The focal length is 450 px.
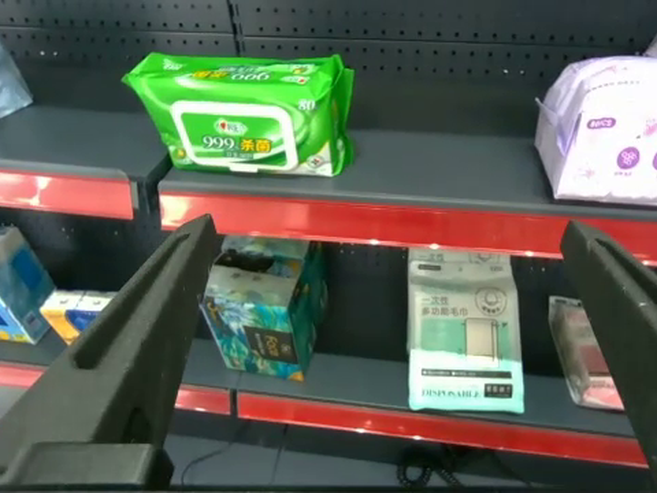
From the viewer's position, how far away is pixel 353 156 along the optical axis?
1.591 feet

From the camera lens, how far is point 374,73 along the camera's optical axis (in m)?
0.634

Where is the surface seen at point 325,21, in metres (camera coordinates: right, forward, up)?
(-0.004, 0.605, 0.301)

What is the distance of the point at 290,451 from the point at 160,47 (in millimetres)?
811

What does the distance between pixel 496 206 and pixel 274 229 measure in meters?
0.211

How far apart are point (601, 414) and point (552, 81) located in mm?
501

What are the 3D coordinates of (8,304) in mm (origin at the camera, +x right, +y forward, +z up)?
(-505, 742, -93)

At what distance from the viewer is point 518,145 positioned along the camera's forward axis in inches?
19.23

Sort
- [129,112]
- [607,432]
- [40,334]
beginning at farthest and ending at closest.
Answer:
[40,334], [607,432], [129,112]

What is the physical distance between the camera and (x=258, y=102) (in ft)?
1.314

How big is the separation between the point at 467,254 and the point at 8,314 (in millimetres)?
753

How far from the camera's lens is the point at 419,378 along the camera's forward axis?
2.192ft

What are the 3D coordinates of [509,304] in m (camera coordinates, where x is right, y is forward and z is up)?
(0.285, 0.687, -0.092)

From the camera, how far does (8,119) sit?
56.6 cm

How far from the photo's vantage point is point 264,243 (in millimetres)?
687

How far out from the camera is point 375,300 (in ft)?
2.708

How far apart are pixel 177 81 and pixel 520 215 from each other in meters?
0.330

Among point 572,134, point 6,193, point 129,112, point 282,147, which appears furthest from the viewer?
point 129,112

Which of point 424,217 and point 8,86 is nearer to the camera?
point 424,217

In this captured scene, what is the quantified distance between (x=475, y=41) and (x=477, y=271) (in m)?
0.345

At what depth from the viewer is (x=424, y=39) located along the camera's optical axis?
0.594 m

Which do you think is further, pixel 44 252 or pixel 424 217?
pixel 44 252

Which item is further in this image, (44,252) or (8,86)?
(44,252)
